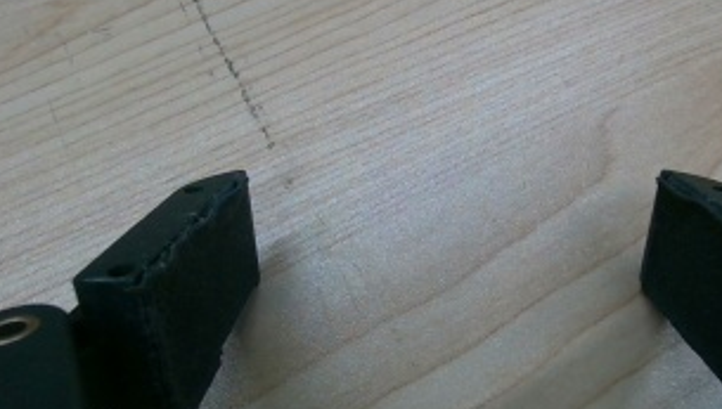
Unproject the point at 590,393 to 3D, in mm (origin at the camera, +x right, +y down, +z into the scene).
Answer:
(42, 34, 88)

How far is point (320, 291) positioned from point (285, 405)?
2.1 cm

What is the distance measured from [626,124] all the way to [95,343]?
11.0 cm

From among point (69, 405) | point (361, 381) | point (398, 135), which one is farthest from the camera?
point (398, 135)

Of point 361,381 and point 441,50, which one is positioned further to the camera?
point 441,50

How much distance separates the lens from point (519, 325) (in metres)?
0.095

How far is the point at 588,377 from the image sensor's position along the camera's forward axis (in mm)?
89

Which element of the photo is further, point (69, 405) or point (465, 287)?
point (465, 287)

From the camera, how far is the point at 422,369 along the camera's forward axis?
93 millimetres

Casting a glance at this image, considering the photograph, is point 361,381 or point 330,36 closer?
point 361,381

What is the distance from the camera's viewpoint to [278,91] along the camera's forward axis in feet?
0.404

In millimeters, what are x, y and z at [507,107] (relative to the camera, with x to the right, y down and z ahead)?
(34, -22, 116)

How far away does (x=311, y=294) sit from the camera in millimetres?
101

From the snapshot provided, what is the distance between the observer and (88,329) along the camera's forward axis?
67mm

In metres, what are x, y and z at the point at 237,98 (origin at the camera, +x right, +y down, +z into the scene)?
(-0.028, -0.025, 0.123)

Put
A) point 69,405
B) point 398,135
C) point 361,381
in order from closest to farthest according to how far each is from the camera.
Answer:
point 69,405 → point 361,381 → point 398,135

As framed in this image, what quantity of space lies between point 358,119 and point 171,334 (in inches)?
2.57

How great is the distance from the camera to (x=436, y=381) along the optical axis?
0.092m

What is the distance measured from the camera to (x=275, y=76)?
4.92 inches

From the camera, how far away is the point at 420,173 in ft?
0.363

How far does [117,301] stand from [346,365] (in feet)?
0.144

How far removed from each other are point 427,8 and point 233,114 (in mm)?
56

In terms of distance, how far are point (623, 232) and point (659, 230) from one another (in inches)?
0.83
